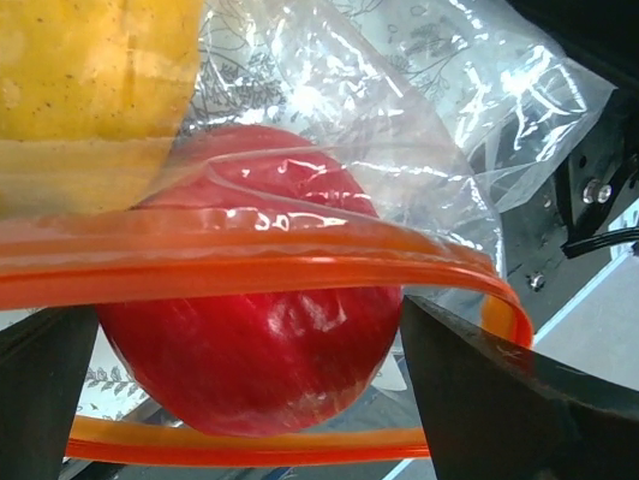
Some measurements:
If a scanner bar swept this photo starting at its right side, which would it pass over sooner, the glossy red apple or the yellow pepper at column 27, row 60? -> The glossy red apple.
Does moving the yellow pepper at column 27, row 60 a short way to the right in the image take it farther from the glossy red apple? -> No.
